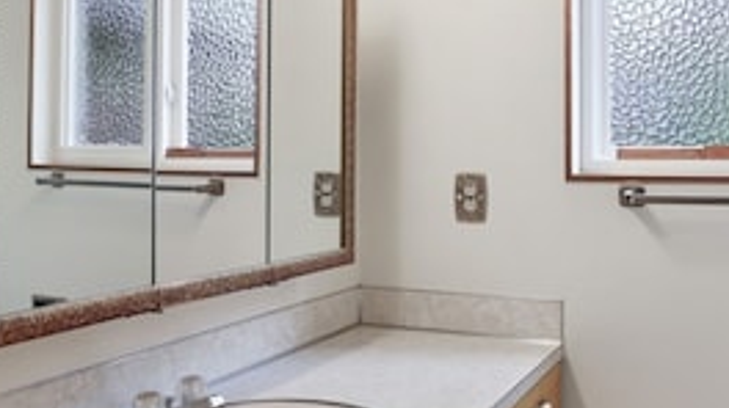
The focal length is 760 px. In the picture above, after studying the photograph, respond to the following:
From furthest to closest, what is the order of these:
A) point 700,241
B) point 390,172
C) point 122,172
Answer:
point 390,172
point 700,241
point 122,172

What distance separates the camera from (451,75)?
77.5 inches

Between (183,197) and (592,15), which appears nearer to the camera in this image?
(183,197)

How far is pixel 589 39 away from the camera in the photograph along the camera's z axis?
1869mm

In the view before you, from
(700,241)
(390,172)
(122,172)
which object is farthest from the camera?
(390,172)

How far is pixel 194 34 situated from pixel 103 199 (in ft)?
1.31

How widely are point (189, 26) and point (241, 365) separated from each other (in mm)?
710

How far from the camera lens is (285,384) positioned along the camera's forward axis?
1573 mm

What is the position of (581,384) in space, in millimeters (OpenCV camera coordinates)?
(540, 444, 1852)

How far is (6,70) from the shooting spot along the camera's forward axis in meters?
1.11

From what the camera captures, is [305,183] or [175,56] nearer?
[175,56]

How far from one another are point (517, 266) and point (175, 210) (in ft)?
2.90

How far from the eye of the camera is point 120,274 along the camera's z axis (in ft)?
4.32

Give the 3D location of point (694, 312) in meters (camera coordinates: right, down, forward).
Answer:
(0.77, 0.25, 1.72)

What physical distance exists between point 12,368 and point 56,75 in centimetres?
44

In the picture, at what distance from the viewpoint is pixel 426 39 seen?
199 cm

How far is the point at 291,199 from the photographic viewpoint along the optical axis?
5.88 feet

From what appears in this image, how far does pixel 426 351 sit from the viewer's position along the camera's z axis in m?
1.80

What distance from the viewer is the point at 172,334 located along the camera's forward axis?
58.6 inches

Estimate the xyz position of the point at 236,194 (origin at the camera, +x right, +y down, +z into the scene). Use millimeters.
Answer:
(-262, -22, 1624)

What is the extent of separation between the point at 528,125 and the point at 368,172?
0.47 meters

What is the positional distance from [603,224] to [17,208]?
1.27m

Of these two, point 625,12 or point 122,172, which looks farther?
point 625,12
